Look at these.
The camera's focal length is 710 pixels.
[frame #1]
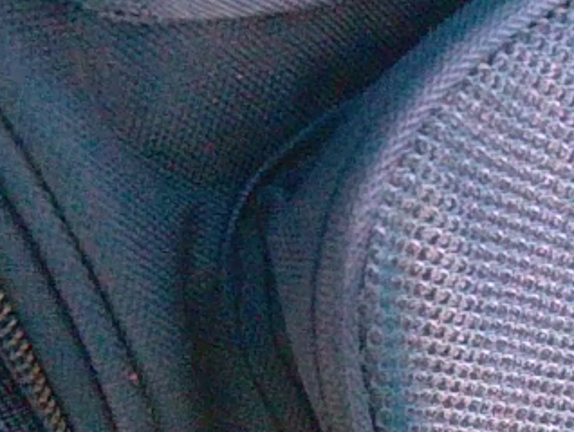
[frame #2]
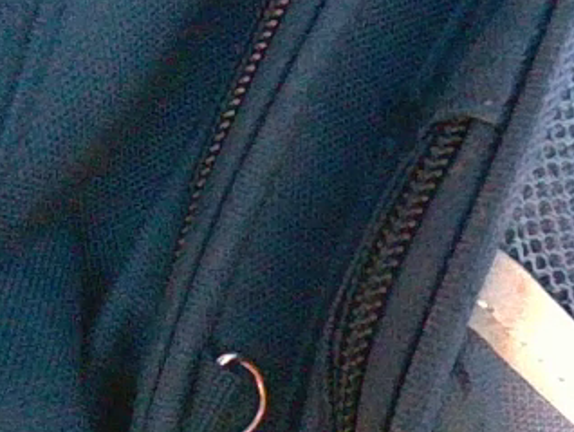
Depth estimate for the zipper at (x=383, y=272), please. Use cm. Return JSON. {"estimate_cm": 8.1}
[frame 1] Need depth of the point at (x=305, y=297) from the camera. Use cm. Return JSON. {"estimate_cm": 8.5}
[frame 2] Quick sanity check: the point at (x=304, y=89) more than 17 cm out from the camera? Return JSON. {"estimate": false}
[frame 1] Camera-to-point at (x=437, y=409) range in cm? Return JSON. {"estimate_cm": 8.1}
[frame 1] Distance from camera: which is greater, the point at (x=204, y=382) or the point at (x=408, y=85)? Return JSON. {"estimate": "point at (x=204, y=382)"}
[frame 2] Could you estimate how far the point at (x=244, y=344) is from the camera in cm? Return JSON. {"estimate_cm": 9.4}
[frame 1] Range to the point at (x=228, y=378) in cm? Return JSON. {"estimate_cm": 10.7}
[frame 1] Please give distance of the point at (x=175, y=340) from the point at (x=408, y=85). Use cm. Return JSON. {"estimate_cm": 5.0}
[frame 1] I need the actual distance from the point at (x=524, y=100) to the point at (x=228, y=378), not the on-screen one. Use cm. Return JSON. {"estimate_cm": 5.9}
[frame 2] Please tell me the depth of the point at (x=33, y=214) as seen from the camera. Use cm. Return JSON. {"estimate_cm": 9.5}
